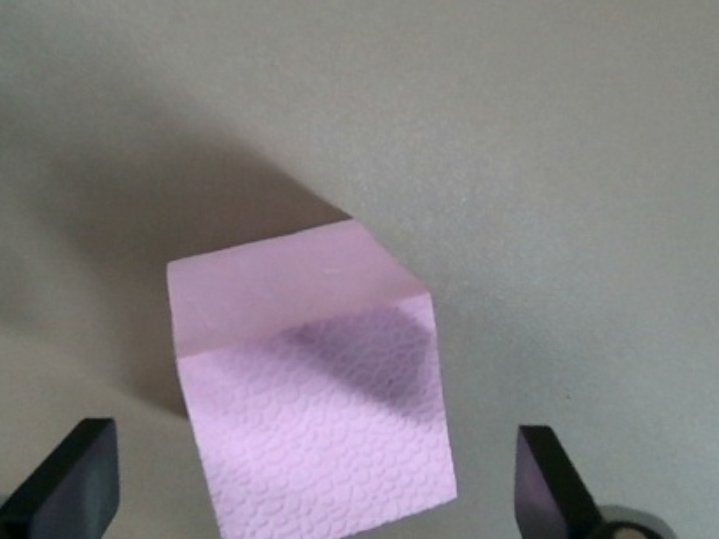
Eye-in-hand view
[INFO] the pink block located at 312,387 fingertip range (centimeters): 2
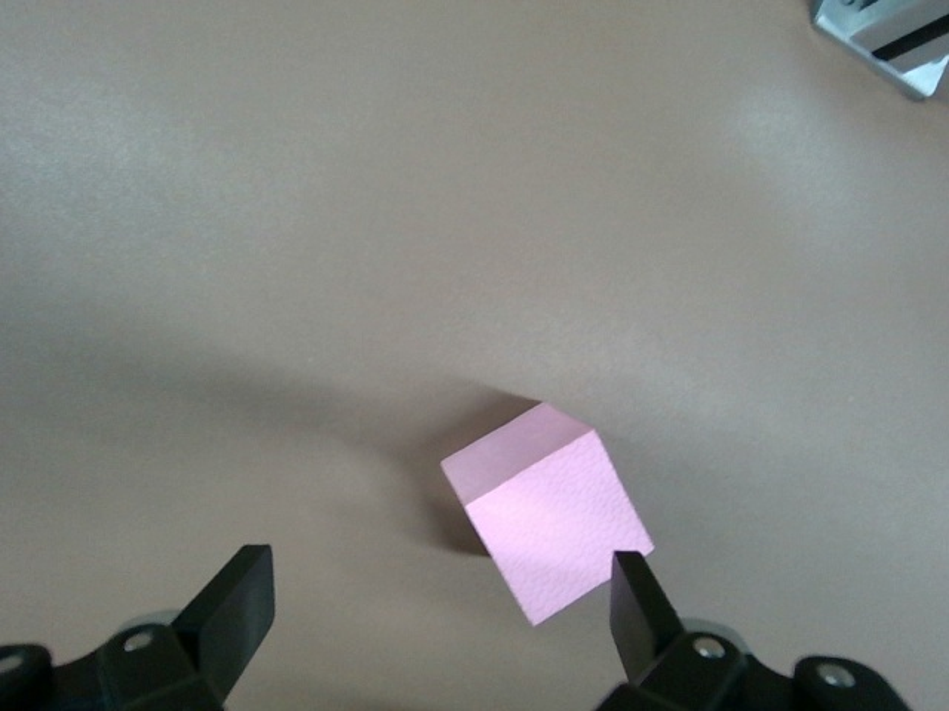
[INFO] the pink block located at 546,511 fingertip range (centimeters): 7
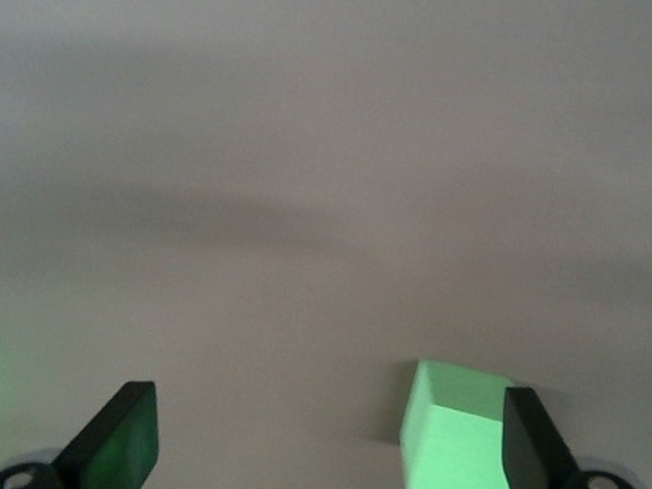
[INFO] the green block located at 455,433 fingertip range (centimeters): 20
